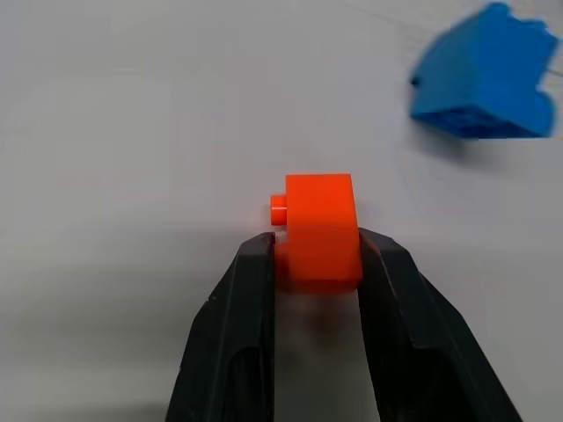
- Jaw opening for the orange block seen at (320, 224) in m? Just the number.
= 0.018
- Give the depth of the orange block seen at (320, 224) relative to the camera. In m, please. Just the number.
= 0.087
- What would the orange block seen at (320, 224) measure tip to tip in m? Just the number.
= 0.032
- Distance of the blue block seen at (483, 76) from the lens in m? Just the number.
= 0.100
